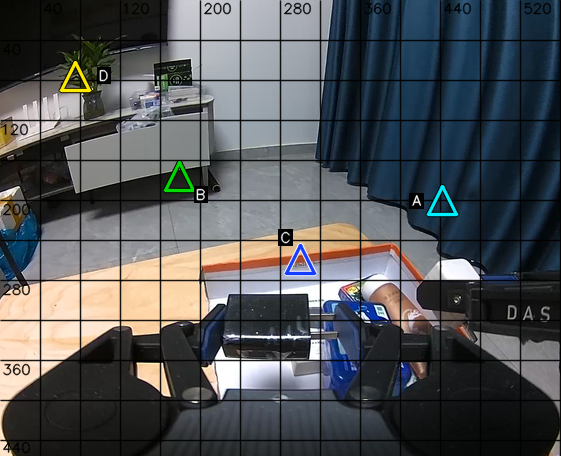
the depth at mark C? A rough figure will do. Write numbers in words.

twelve inches

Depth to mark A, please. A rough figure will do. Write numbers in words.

forty-one inches

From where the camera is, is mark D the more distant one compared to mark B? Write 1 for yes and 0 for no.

0

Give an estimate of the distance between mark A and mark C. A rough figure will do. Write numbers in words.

thirty-nine inches

